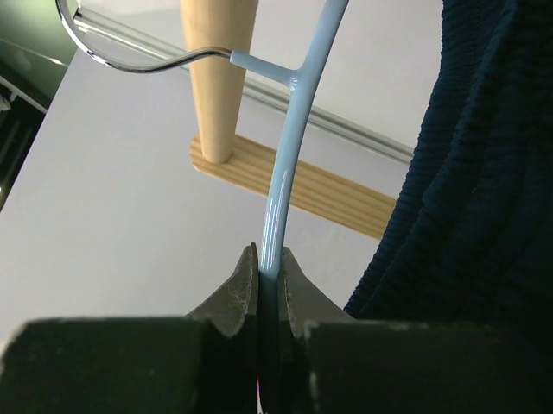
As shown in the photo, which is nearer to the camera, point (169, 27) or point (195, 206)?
point (169, 27)

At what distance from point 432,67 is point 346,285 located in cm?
44.4

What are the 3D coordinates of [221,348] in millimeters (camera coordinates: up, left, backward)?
(-19, 7, -45)

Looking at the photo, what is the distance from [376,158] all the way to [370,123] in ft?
0.28

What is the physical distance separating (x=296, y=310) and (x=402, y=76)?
0.52 metres

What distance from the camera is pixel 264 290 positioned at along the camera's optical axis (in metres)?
0.10

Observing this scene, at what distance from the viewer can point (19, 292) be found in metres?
0.62

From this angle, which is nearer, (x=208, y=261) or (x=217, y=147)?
(x=217, y=147)

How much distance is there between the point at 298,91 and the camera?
0.380 ft

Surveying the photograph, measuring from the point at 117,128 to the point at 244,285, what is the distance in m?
0.67

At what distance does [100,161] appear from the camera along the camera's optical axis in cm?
65.5

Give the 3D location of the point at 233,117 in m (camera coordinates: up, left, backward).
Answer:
(0.057, 0.026, -0.214)

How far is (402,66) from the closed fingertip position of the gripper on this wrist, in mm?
446

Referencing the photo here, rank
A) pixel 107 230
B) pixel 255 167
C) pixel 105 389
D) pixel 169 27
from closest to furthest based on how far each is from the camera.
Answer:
pixel 105 389
pixel 255 167
pixel 169 27
pixel 107 230

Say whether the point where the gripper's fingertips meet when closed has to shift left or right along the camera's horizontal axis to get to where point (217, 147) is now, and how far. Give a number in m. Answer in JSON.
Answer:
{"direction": "left", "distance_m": 0.043}

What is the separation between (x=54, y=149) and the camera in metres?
0.64

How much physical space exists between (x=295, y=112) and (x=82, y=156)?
25.91 inches

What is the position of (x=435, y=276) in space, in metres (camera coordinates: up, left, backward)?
(-0.026, -0.060, -0.125)

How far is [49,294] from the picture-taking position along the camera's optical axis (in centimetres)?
62.8

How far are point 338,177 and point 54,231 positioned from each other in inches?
22.45

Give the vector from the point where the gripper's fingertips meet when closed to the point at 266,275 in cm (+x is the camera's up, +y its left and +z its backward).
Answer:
(-0.1, 0.1, 3.9)

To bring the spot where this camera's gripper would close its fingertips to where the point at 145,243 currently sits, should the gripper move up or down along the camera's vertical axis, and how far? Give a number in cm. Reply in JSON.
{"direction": "down", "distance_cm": 5.0}

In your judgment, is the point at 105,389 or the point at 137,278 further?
the point at 137,278

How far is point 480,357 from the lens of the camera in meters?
0.03

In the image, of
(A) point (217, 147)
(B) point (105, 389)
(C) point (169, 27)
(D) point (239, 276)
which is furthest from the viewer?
(C) point (169, 27)

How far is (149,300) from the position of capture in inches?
25.68

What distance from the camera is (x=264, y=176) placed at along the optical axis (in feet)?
1.06
